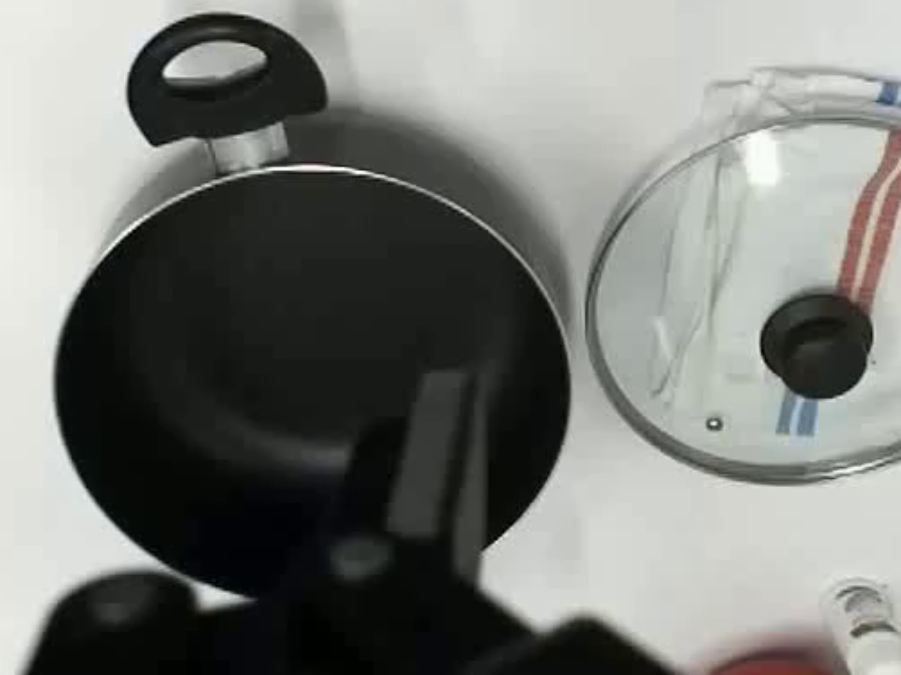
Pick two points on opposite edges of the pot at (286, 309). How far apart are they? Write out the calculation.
Actual size ≈ 24.1 cm
Edges: (95, 265), (570, 391)
Size in the image = √((570 - 95)² + (391 - 265)²) = 491 px
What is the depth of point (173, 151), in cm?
67.2
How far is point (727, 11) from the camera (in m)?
0.672
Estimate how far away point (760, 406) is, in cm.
76.8
